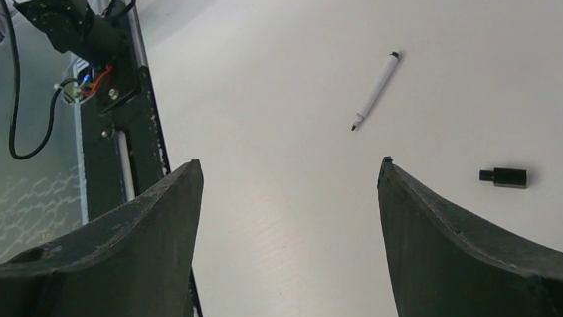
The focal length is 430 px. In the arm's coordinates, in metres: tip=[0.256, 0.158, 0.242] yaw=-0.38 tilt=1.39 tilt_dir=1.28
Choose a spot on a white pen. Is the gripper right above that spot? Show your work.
White pen: pixel (363, 113)
Spot straight below the gripper: (414, 269)
Offset right in the image ≈ -0.030 m
Offset up in the image ≈ 0.144 m
Image right, in the arm's axes = (cos(yaw), sin(yaw)) = (cos(-0.38), sin(-0.38)) = (0.929, -0.371)
Image up, in the arm's axes = (-sin(yaw), cos(yaw)) = (0.371, 0.929)
Move = offset right * image right + offset up * image up = -0.030 * (0.929, -0.371) + 0.144 * (0.371, 0.929) = (0.026, 0.145) m
Goal = tip + move = (0.256, 0.158) + (0.026, 0.145) = (0.282, 0.303) m
Length of the move = sqrt(0.026^2 + 0.145^2) = 0.147 m
Lined up (within 0.02 m)? 0.147 >= 0.02, so no
